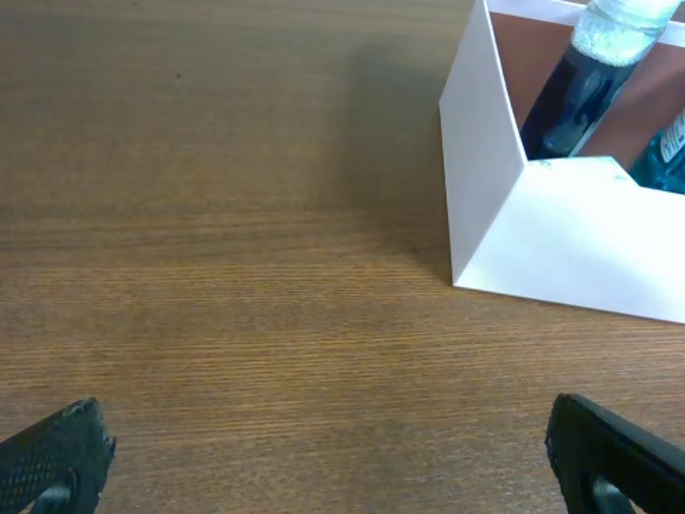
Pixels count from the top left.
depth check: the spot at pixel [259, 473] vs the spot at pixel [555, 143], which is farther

the spot at pixel [555, 143]

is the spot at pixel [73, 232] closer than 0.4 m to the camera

yep

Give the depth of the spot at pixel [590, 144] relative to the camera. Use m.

0.382 m

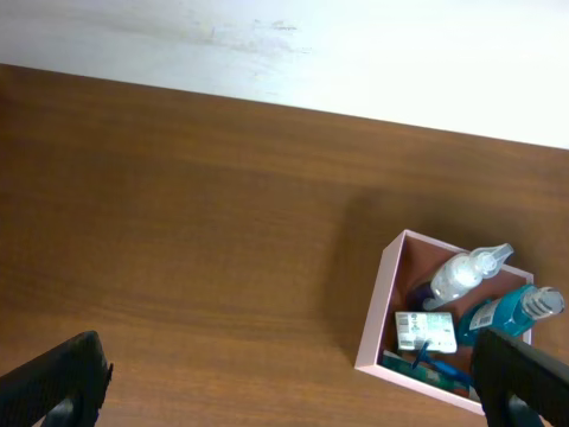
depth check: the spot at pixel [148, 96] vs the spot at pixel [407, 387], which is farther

the spot at pixel [148, 96]

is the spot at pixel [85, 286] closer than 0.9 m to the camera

yep

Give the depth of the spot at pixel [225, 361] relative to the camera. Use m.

0.535 m

